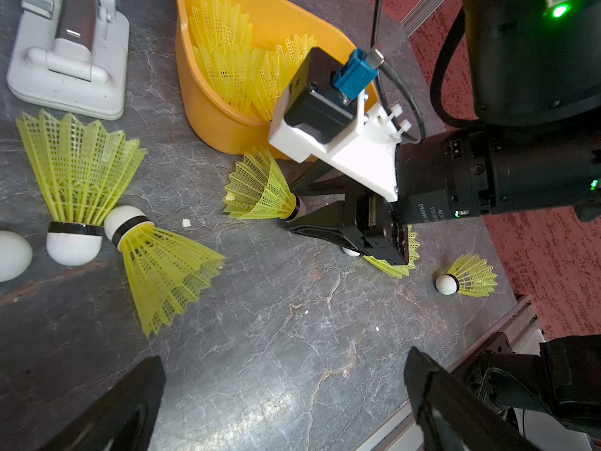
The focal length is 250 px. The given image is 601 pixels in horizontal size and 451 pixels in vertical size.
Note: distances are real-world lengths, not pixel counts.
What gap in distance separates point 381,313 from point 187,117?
0.291 meters

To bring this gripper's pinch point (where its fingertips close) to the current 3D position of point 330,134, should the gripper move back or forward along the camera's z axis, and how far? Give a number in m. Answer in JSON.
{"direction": "forward", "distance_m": 0.045}

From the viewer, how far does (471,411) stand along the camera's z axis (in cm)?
6.9

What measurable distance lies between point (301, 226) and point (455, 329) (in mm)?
322

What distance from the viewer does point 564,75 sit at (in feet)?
0.373

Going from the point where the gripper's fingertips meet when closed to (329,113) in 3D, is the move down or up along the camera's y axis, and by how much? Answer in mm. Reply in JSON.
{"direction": "up", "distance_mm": 102}

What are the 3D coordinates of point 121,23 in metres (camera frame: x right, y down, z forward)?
(-0.162, -0.171, 0.217)

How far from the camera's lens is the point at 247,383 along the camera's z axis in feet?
0.649

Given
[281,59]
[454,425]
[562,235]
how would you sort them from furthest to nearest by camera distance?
[562,235] > [281,59] > [454,425]

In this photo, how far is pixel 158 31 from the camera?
24.7cm

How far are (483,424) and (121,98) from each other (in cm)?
26.8

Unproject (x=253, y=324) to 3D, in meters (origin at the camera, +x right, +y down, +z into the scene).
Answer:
(-0.041, 0.079, 0.215)

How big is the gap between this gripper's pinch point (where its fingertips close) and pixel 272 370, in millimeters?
135

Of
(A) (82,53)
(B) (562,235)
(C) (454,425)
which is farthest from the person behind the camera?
(B) (562,235)

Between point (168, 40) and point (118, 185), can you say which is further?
point (168, 40)

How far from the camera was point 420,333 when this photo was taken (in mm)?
344

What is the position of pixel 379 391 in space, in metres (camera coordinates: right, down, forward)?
(0.082, 0.163, 0.274)

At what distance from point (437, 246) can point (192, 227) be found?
0.400 meters

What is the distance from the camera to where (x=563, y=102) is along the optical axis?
0.392 feet

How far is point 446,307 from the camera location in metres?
0.399

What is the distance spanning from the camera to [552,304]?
22.85 inches

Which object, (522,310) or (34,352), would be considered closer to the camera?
(34,352)

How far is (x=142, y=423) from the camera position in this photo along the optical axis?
0.080 m

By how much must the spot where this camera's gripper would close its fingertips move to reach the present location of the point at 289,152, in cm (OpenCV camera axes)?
(-0.1, -9.1, 5.8)

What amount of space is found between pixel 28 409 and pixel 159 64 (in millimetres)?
263

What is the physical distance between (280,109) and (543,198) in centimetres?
15.5
